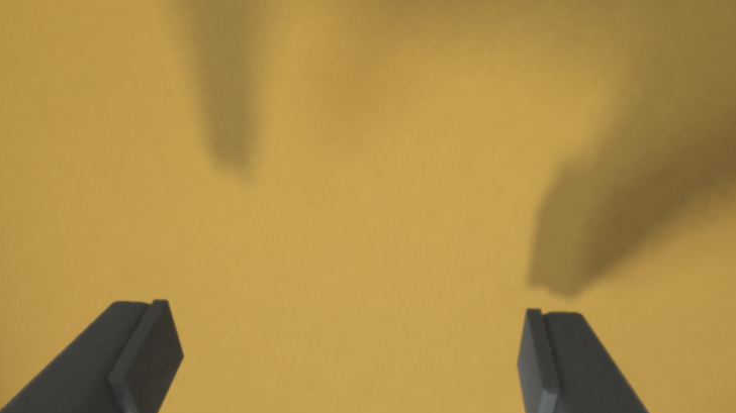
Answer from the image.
> How far apart sideways are the gripper tips and point <172, 206>, and in what direction? [cm] A rough figure will do. Tell me briefly.
Should be 4 cm left.
> Find the distance between the tray near <422, 208> and the camera. [cm] A rough figure will do. Tell me briefly.
Its depth is about 10 cm.
> If you want to line up with the tray near <422, 208>, is it a left or a right move? Tell me briefly.
Going by the photo, right.
